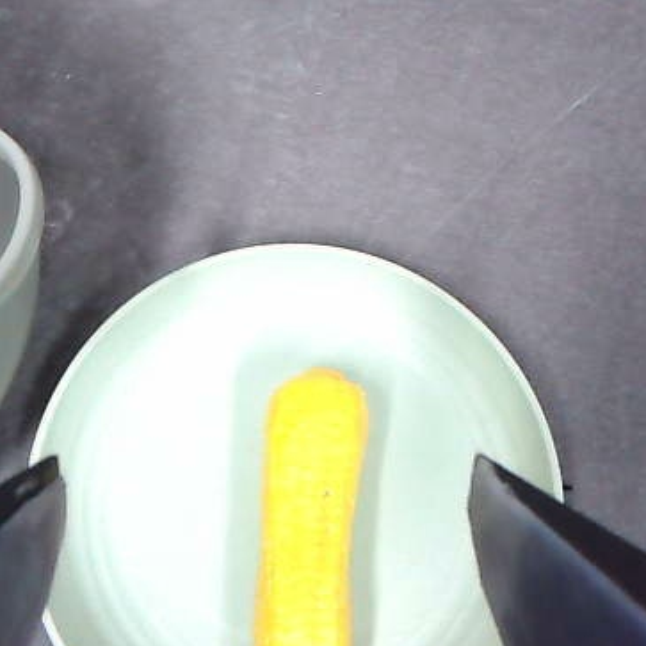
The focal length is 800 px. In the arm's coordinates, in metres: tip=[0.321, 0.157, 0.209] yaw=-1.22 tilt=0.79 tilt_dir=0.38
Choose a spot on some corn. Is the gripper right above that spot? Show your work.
Corn: pixel (308, 520)
Going straight down, the gripper lands at: (277, 582)
Gap right in the image ≈ 0.012 m
Gap up in the image ≈ 0.020 m
Image right, in the arm's axes = (cos(yaw), sin(yaw)) = (cos(-1.22), sin(-1.22)) = (0.344, -0.939)
Image up, in the arm's axes = (-sin(yaw), cos(yaw)) = (0.939, 0.344)
Move = gap right · image right + gap up · image up = 0.012 · (0.344, -0.939) + 0.020 · (0.939, 0.344) = (0.023, -0.004) m
New position = tip + move = (0.321, 0.157) + (0.023, -0.004) = (0.344, 0.153) m
Distance to move = √(0.023² + (-0.004)²) = 0.023 m
Lined up (within 0.02 m)? 0.023 ≥ 0.02, so no
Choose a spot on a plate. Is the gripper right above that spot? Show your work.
Plate: pixel (150, 468)
Going straight down, the gripper lands at: (277, 582)
Gap right in the image ≈ -0.052 m
Gap up in the image ≈ 0.047 m
Image right, in the arm's axes = (cos(yaw), sin(yaw)) = (cos(-1.22), sin(-1.22)) = (0.344, -0.939)
Image up, in the arm's axes = (-sin(yaw), cos(yaw)) = (0.939, 0.344)
Move = gap right · image right + gap up · image up = -0.052 · (0.344, -0.939) + 0.047 · (0.939, 0.344) = (0.026, 0.065) m
New position = tip + move = (0.321, 0.157) + (0.026, 0.065) = (0.347, 0.222) m
Distance to move = √(0.026² + 0.065²) = 0.070 m
Lined up (within 0.02 m)? 0.070 ≥ 0.02, so no
